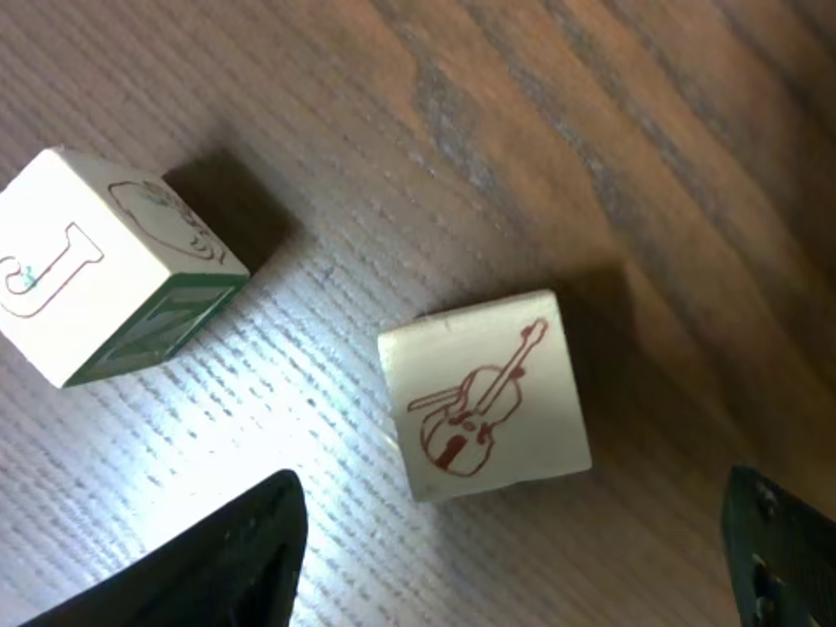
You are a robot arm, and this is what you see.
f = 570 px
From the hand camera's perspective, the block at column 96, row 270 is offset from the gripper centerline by four centimetres up.
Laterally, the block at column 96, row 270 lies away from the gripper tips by seven centimetres to the left.
